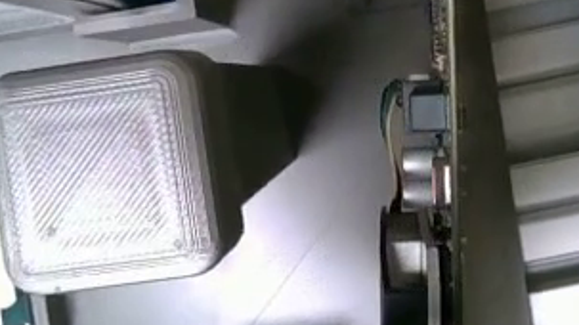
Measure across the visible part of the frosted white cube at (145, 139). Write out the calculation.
Physical span ≈ 2.7 cm
Edges: (135, 56), (164, 280)
Span in pixels = √((164 - 135)² + (280 - 56)²) = 226 px
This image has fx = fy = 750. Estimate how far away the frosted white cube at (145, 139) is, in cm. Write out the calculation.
Distance from the camera = focal length · physical span / span in pixels = 750 · 2.7 / 226 = 9.0 cm
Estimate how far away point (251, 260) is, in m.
0.232
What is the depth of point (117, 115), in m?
0.089
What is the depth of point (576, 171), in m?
0.233
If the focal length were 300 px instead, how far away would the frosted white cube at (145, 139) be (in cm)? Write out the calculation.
Distance from the camera = focal length · physical span / span in pixels = 300 · 2.7 / 226 = 3.6 cm
